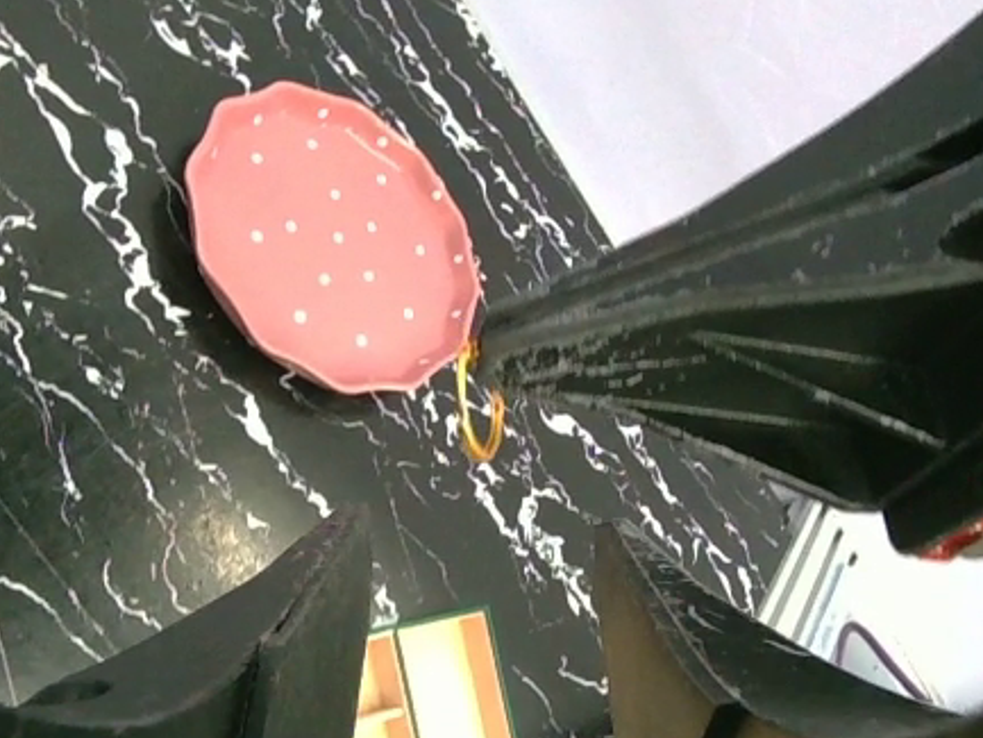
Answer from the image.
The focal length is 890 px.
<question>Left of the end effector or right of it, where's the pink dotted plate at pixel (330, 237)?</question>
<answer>left</answer>
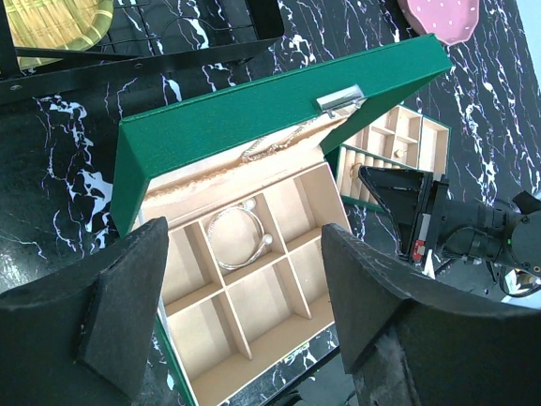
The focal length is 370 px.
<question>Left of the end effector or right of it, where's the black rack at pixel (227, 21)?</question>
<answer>left</answer>
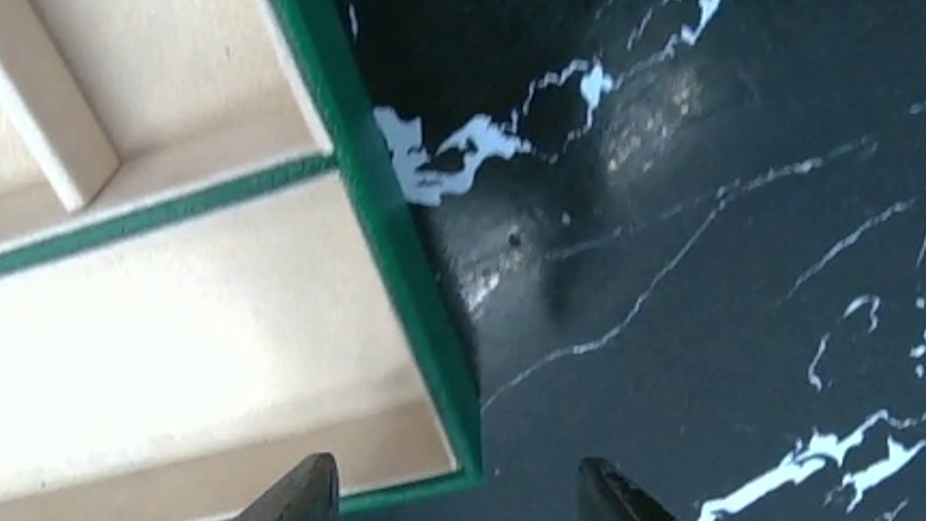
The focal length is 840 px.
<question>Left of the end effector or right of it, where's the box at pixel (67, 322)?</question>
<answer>left</answer>
